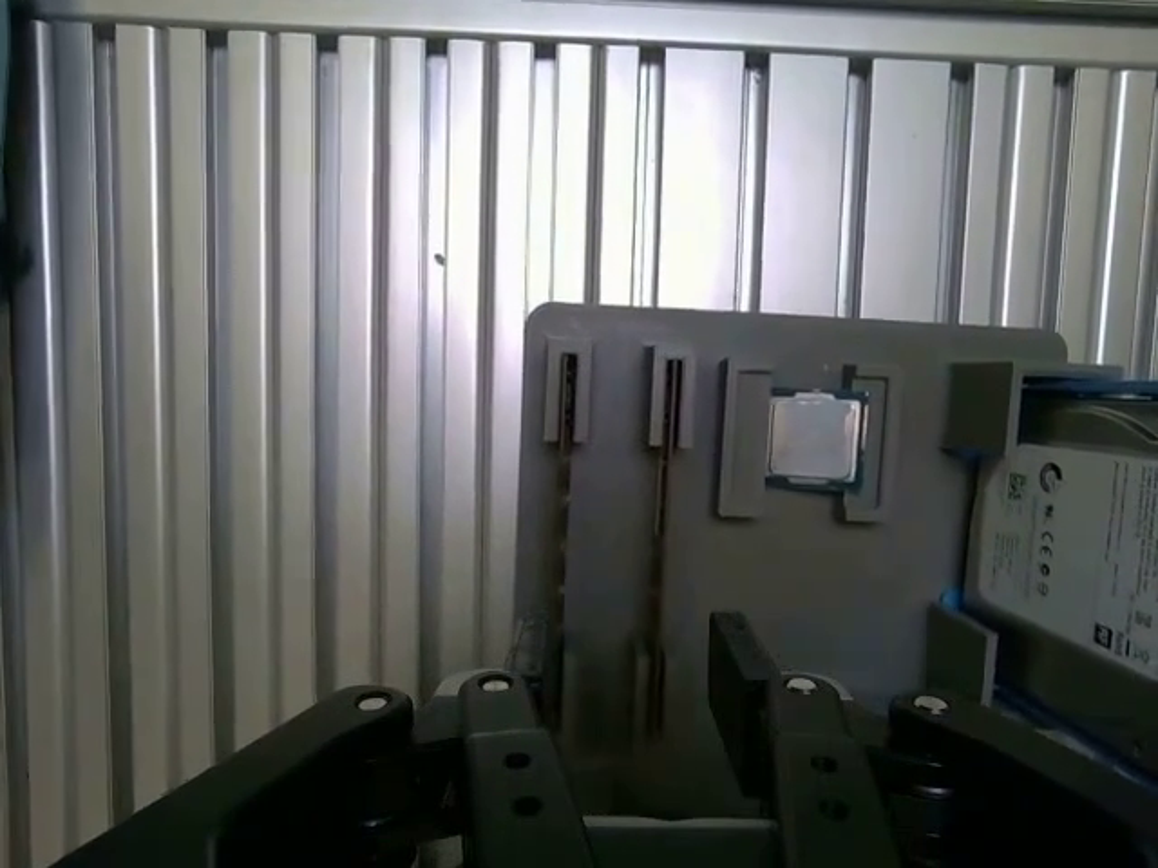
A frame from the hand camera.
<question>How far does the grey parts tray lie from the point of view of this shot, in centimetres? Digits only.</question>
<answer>26.3</answer>
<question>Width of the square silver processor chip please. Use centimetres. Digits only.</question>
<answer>3.2</answer>
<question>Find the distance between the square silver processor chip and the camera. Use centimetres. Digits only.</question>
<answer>25.9</answer>
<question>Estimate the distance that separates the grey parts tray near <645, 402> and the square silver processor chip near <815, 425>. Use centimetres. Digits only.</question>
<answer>6.2</answer>
